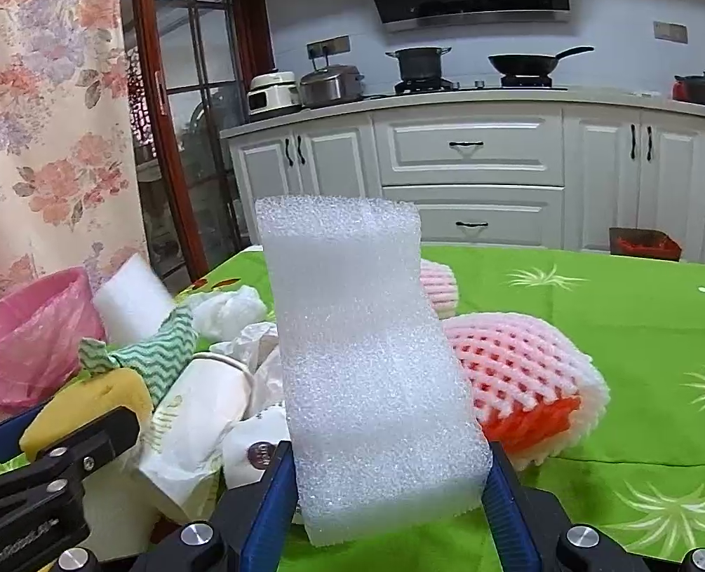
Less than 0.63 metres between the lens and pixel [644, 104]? nope
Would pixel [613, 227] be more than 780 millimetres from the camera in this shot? yep
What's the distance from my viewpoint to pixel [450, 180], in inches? approximately 64.6 inches
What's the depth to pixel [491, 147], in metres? approximately 1.516 metres
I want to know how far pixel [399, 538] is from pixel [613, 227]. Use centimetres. approximately 159.9 centimetres
